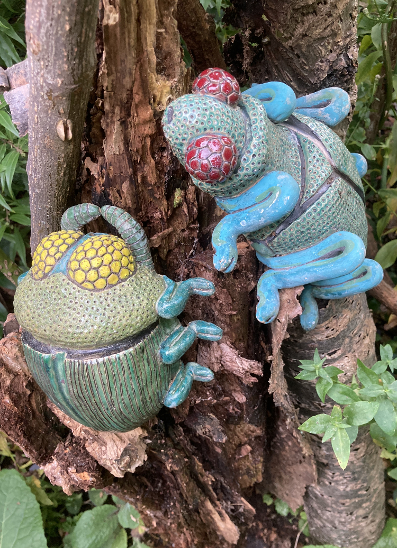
(1) Tell me the width of the beetle with yellow eye seen at (108, 324) in the real world. A rough figure will do. Don't use digits.
Solution: One hundred ninety-one millimetres.
(2) Let me check the distance from the beetle with yellow eye seen at (108, 324) to the ceramic beetle sculpture seen at (279, 185). A rough figure will do. Don't use digits.
Solution: One hundred ninety-nine millimetres.
(3) 270 millimetres: is the ceramic beetle sculpture seen at (279, 185) wider than that? (Y/N)
Solution: N.
